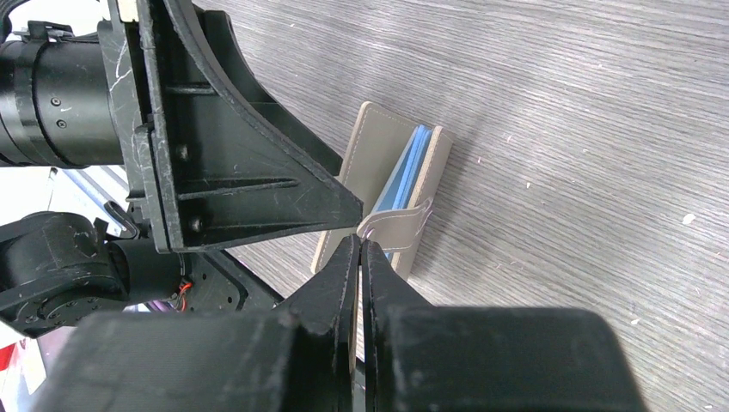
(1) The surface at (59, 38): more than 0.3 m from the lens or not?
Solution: No.
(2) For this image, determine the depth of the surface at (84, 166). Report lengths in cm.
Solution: About 18 cm.
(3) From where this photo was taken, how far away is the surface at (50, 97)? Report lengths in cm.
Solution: About 15 cm.
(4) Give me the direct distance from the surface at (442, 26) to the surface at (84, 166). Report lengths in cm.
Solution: About 23 cm.
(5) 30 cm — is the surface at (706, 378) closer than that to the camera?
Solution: Yes.
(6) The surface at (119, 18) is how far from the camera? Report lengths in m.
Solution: About 0.13 m.
